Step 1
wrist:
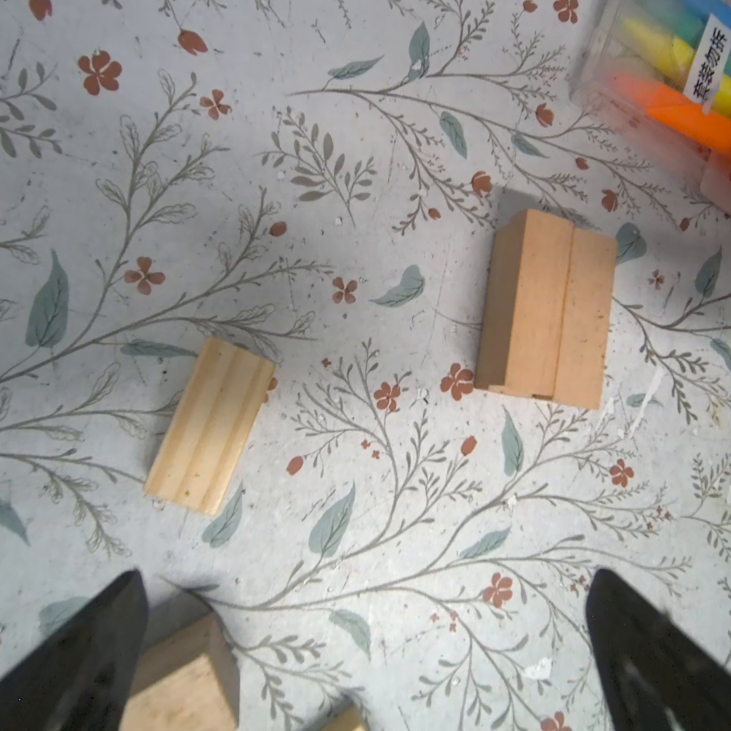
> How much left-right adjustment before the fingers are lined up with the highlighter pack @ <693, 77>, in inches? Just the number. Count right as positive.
+7.0
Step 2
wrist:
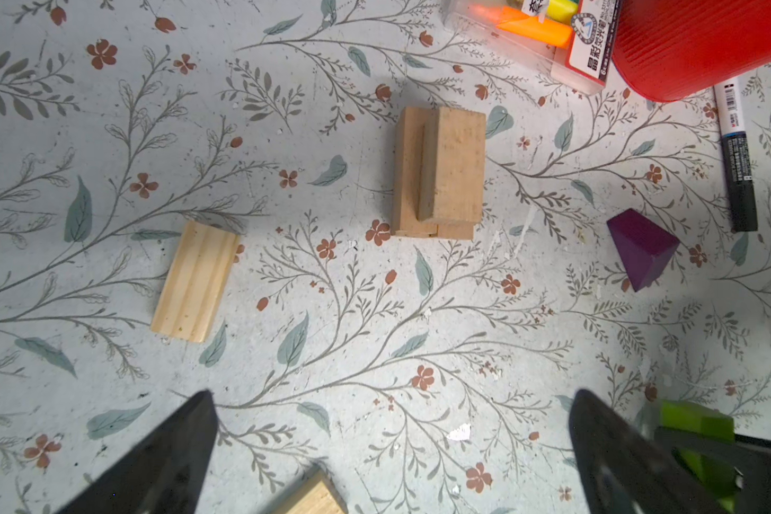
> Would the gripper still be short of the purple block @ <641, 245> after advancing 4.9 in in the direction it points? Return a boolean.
true
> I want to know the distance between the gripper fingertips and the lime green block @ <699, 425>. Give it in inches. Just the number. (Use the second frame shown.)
10.6
